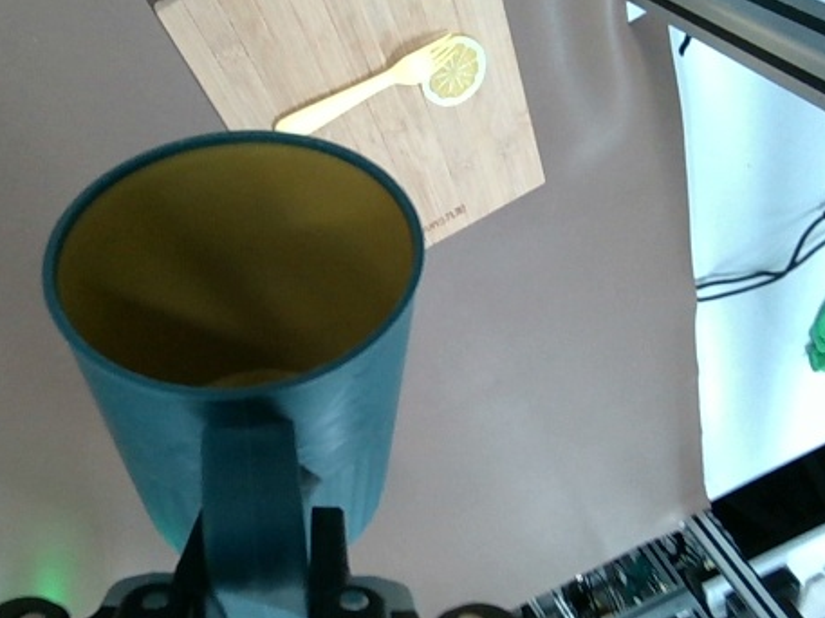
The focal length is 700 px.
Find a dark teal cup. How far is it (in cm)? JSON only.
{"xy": [230, 277], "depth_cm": 20.8}
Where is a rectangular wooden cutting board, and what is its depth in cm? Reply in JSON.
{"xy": [282, 28], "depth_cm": 51.2}
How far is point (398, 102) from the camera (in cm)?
58.2
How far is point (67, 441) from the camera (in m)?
0.75
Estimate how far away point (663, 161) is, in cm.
73.9
